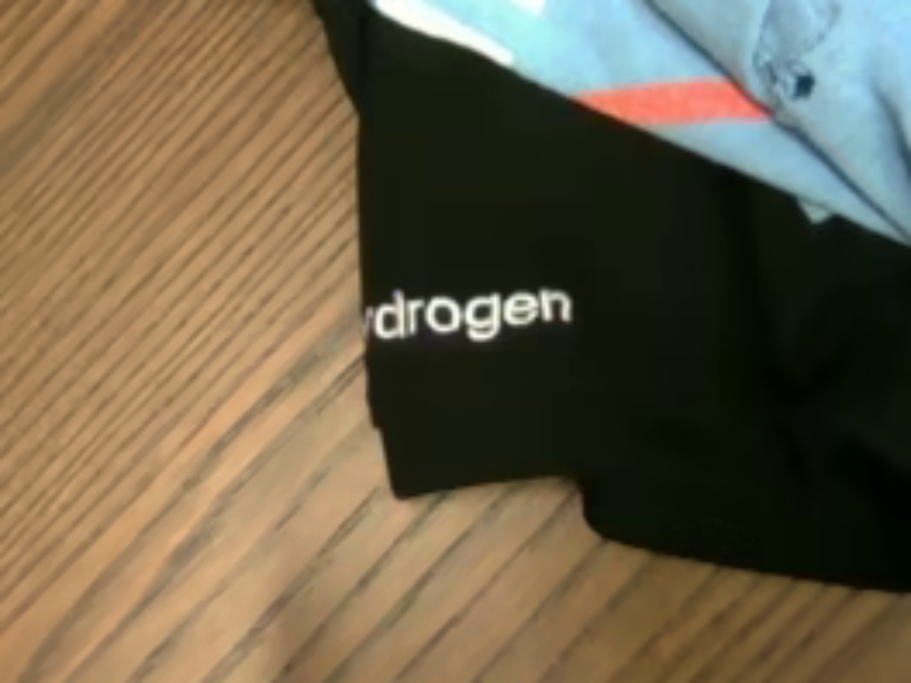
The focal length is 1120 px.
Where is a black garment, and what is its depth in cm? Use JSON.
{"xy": [657, 339], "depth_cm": 21.5}
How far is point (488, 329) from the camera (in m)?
0.22
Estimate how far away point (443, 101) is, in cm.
22.6
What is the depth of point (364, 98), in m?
0.23
